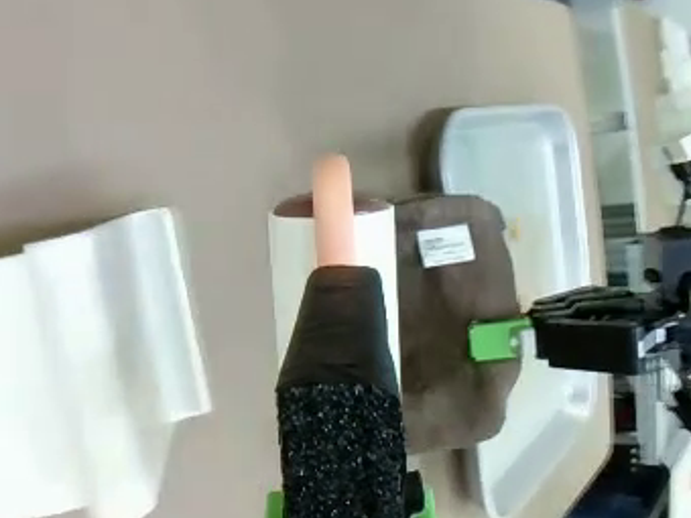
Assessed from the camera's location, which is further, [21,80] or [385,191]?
[385,191]

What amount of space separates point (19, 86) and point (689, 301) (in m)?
0.367

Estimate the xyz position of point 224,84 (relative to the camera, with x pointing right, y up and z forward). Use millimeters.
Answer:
(-67, 99, 407)

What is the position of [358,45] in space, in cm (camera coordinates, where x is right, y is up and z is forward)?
(1.1, 15.2, 51.0)

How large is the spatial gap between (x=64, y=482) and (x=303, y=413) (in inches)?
7.50

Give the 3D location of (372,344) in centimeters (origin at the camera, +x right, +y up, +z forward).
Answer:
(0.5, -1.4, 12.4)

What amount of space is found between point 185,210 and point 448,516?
364mm

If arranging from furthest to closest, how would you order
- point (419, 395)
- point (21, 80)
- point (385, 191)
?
point (385, 191)
point (419, 395)
point (21, 80)

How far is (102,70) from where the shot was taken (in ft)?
1.116

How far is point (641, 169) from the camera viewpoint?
174.2 cm

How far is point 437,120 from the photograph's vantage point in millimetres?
593

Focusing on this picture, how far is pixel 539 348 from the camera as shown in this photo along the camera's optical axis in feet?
1.366

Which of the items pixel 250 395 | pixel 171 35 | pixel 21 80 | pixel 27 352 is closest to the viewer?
pixel 27 352

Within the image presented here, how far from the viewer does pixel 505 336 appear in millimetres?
436

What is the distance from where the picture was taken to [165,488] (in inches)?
14.19

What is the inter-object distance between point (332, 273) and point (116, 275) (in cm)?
13.0

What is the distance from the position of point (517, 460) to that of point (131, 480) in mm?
516

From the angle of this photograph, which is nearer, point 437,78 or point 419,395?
point 419,395

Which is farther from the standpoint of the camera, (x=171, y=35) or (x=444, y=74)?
(x=444, y=74)

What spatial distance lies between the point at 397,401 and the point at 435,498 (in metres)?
0.504

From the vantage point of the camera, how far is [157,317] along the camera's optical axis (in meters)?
0.294

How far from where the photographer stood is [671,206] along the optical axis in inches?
75.34

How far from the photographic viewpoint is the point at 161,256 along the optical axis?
29.6 cm
